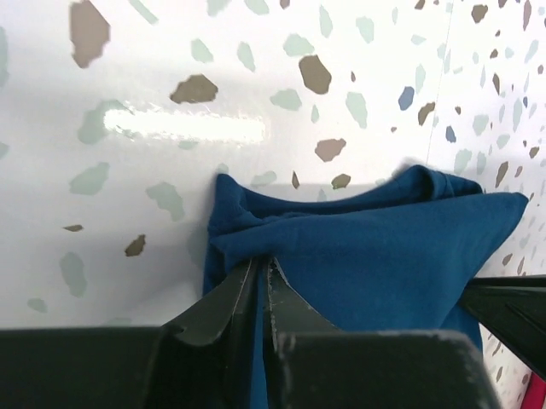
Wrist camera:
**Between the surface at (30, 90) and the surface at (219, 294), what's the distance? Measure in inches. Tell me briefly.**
Around 3.5 inches, point to point.

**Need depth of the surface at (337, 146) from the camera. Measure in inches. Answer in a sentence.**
The surface at (337, 146) sits about 7.1 inches away.

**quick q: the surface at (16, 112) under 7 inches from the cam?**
Yes

